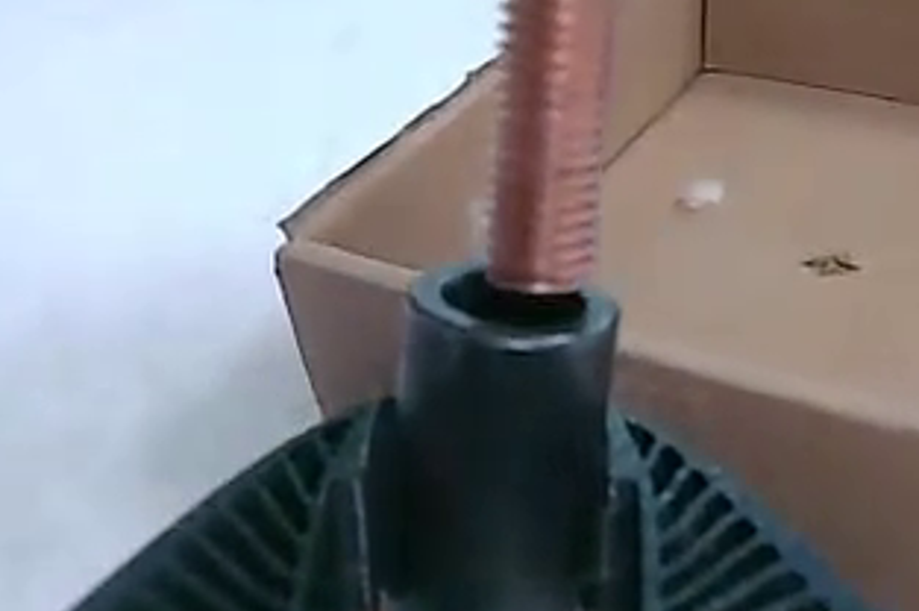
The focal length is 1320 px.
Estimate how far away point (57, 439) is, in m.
0.242
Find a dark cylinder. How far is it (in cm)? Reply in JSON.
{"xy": [488, 500], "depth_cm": 12.1}
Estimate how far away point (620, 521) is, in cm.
12.0
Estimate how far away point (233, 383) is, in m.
0.252
